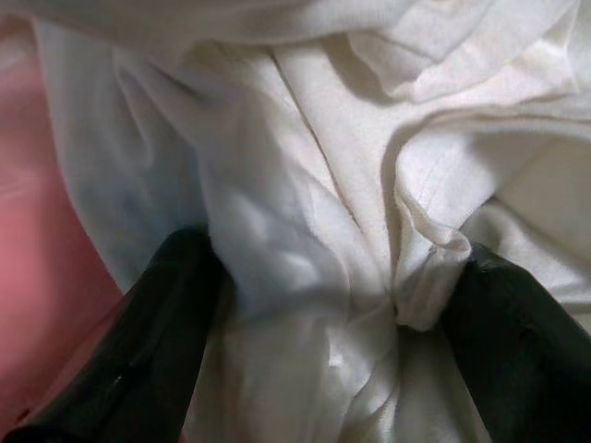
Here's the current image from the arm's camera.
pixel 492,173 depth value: 89 millimetres.
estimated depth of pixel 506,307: 67 millimetres.
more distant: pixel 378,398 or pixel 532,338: Pixel 378,398.
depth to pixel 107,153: 87 millimetres.
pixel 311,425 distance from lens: 76 millimetres.
